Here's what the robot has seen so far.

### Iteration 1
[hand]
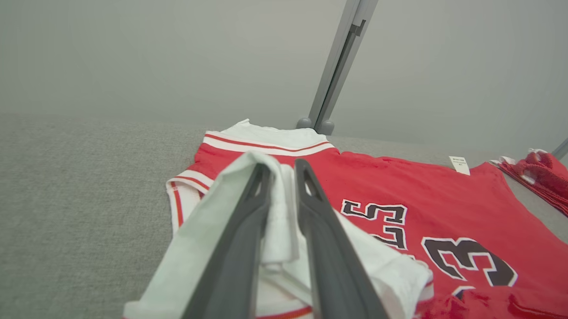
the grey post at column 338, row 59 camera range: 57 cm
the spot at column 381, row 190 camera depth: 26 cm
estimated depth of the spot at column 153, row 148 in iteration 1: 26 cm

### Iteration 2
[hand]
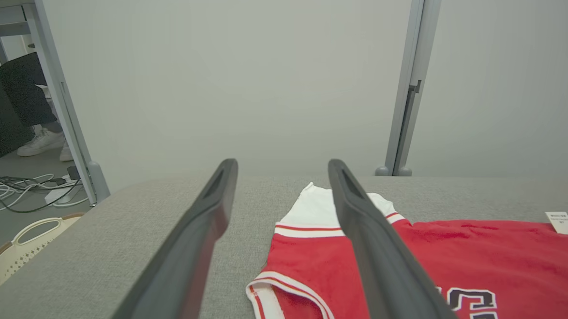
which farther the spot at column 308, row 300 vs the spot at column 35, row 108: the spot at column 35, row 108
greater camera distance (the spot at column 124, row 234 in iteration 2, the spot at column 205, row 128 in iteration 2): the spot at column 205, row 128 in iteration 2
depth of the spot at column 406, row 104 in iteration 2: 67 cm
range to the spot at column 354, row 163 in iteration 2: 75 cm
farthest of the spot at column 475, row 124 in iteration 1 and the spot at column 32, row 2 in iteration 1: the spot at column 475, row 124 in iteration 1
